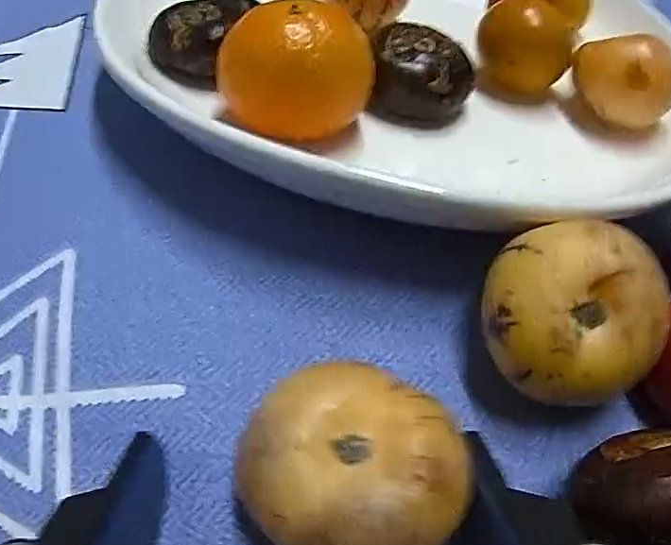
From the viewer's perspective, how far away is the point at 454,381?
14.1cm

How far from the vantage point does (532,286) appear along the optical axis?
0.397 feet

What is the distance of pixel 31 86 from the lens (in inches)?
8.33

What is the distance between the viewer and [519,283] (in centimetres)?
12.3

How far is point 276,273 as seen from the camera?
6.22 inches

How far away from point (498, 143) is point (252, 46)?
0.298 feet

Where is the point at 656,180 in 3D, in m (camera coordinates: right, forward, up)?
(0.112, 0.179, 0.033)

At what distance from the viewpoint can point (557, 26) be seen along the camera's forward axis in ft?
0.641

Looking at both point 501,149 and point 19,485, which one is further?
point 501,149

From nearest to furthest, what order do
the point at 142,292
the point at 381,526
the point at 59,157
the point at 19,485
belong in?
the point at 381,526 < the point at 19,485 < the point at 142,292 < the point at 59,157

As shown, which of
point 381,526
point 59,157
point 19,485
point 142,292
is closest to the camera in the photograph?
point 381,526

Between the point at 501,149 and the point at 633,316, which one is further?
the point at 501,149

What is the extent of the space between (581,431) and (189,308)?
0.347 feet

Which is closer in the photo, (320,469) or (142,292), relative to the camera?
(320,469)

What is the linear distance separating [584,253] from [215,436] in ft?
0.303

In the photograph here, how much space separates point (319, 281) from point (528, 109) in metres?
0.117

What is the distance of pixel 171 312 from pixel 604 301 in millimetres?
106

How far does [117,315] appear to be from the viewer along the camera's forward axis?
14.4 centimetres

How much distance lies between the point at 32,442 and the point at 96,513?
0.154 ft

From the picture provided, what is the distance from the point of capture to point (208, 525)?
0.112 metres

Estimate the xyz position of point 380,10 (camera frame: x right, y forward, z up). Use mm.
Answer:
(19, 219, 106)

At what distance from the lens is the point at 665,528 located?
89 mm

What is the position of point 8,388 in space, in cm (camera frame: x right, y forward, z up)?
(-8.2, 12.7, -2.9)
